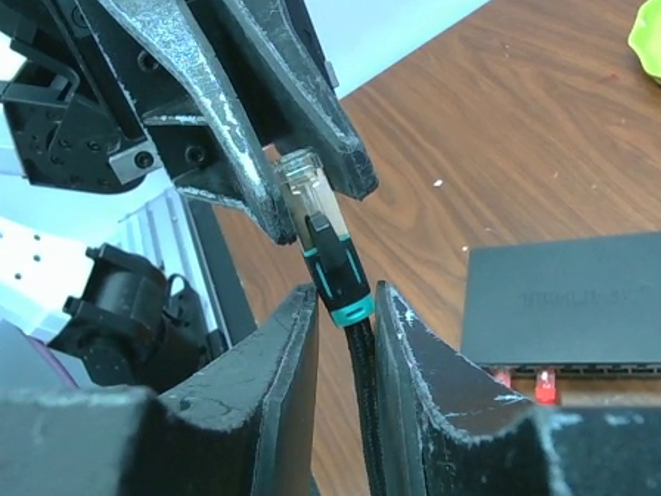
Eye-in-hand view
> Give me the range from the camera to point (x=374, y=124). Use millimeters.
~651 millimeters
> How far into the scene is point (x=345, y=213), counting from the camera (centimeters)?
~58.3 centimeters
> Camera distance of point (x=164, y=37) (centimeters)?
~12.8 centimeters
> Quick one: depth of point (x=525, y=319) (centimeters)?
~39.8 centimeters
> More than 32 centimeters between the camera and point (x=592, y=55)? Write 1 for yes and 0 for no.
1
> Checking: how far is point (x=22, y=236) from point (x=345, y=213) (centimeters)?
~28.9 centimeters
